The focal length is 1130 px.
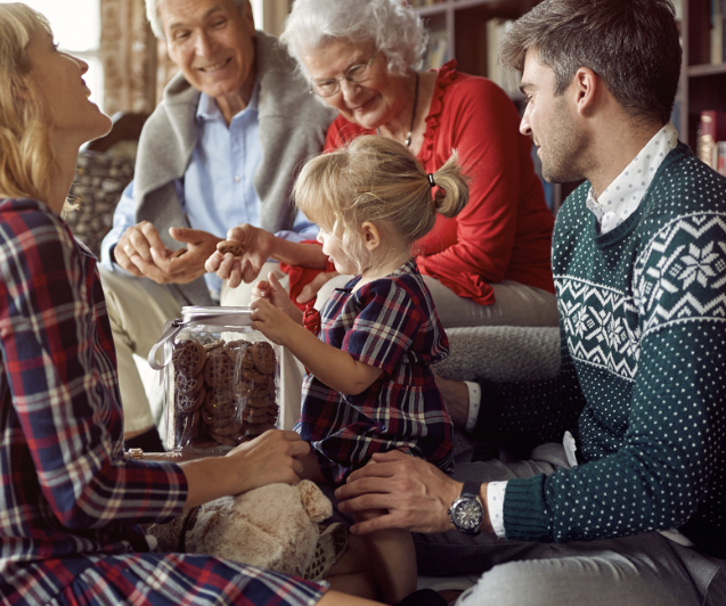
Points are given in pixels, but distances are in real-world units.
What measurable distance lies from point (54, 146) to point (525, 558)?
36.8 inches

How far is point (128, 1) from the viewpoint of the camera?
14.0ft

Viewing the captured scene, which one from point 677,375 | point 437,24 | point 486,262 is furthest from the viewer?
point 437,24

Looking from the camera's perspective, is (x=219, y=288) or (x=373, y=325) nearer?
(x=373, y=325)

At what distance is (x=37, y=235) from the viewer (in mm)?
1290

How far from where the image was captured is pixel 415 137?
8.38 feet

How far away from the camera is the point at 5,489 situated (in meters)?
1.29

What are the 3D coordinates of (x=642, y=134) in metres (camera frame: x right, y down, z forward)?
(0.41, -0.25, 1.65)

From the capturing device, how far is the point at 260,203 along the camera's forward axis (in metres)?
2.69

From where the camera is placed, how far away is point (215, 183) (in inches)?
109

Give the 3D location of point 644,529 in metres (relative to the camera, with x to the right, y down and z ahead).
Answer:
(0.37, 0.30, 1.47)

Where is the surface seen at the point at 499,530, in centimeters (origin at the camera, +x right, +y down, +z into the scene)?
(19, 31, 153)

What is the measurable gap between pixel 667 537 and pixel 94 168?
2033 millimetres

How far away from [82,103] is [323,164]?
44 centimetres

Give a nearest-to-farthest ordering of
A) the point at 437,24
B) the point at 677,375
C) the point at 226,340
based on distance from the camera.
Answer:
the point at 677,375, the point at 226,340, the point at 437,24

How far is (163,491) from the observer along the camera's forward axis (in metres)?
1.35

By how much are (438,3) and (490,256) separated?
185 centimetres

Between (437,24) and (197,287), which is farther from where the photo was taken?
(437,24)

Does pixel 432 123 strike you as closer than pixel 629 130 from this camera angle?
No

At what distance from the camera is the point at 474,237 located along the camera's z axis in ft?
7.81

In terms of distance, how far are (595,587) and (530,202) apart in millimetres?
1178

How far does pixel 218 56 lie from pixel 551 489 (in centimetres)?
155

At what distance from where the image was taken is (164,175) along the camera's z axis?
8.97ft
